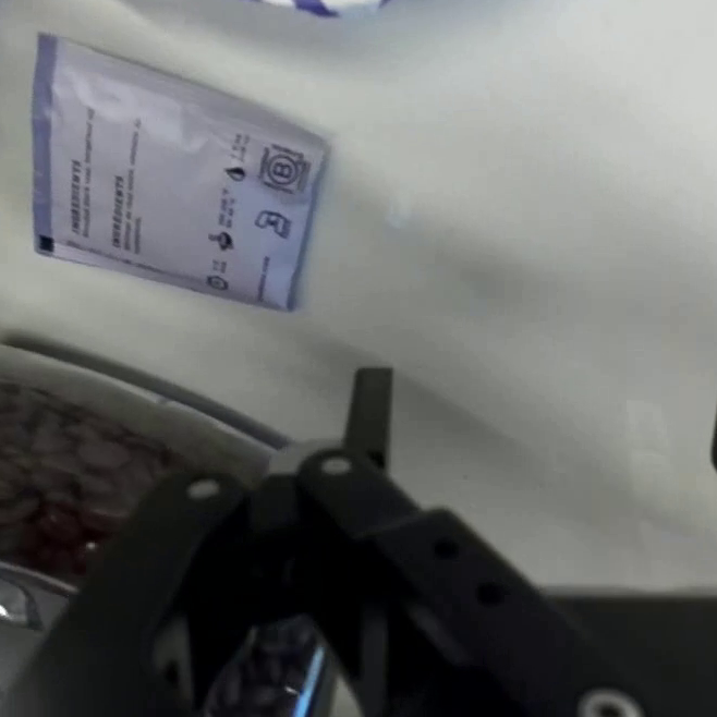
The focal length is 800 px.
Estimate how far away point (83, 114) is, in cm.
21.1
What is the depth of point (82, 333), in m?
0.259
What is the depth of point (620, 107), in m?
0.190
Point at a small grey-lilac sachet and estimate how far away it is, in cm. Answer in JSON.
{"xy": [171, 178], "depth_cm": 21.6}
